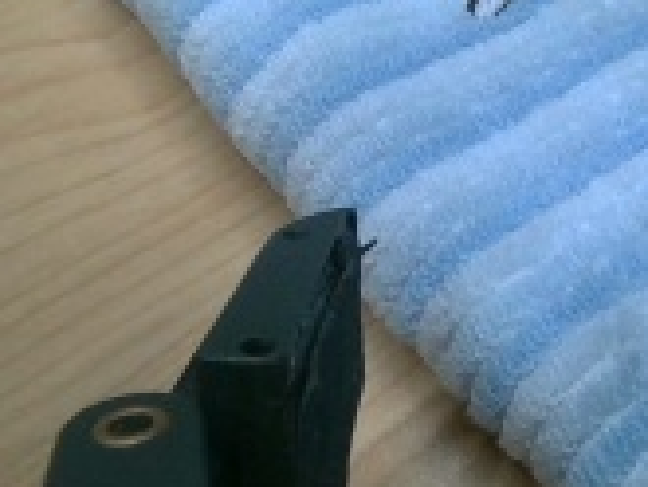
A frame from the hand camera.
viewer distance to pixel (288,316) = 7.9 cm
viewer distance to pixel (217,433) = 7.4 cm
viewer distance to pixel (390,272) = 13.3 cm
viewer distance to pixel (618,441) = 11.6 cm
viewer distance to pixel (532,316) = 12.5 cm
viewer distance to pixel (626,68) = 15.4 cm
